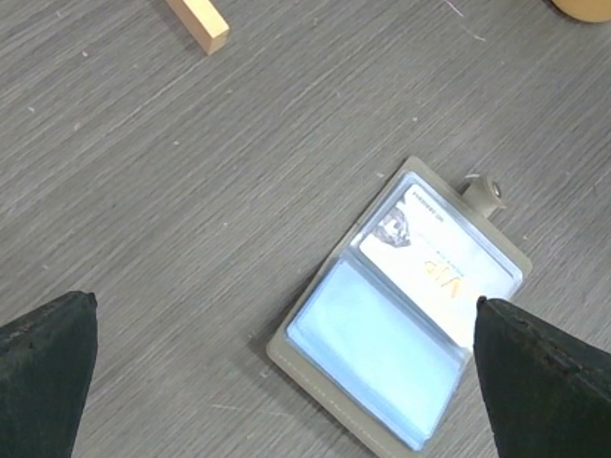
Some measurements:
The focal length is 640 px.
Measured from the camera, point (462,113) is 41 centimeters away.
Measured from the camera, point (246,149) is 37 centimeters away.
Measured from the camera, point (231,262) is 35 centimeters away.
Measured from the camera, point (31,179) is 33 centimeters away.
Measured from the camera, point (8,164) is 33 centimeters away.
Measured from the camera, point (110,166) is 35 centimeters away.
